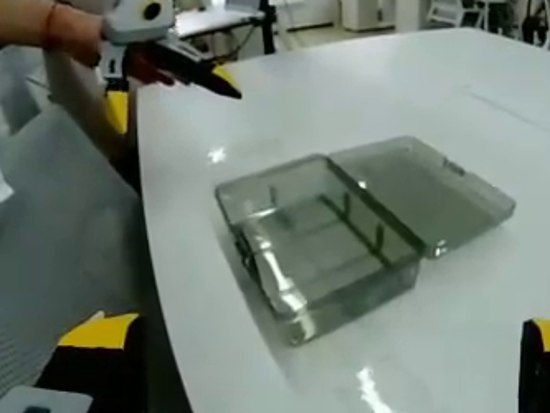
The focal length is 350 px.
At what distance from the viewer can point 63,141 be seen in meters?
0.317

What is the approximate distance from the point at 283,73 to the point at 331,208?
0.488 m

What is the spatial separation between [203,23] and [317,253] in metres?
0.840

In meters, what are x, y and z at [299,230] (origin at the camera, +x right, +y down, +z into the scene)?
(0.023, 0.023, 0.329)

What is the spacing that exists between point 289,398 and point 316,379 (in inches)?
0.89

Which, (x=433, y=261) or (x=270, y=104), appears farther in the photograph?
(x=270, y=104)

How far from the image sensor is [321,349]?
23.1cm

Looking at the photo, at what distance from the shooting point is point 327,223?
331mm

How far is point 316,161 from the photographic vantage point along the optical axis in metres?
0.342

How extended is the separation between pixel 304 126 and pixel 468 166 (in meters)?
0.243

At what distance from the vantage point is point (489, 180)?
0.340 meters

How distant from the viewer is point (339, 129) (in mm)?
482

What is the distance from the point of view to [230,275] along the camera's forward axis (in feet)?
0.984

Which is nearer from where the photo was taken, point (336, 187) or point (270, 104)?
point (336, 187)

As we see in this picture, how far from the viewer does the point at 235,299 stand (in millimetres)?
278

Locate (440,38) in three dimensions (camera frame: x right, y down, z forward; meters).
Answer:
(0.507, -0.525, 0.916)

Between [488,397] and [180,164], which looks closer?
[488,397]

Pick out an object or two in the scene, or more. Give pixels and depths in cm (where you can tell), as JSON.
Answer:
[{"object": "mesh chair", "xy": [22, 261]}, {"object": "box", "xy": [342, 228], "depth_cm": 32.1}]
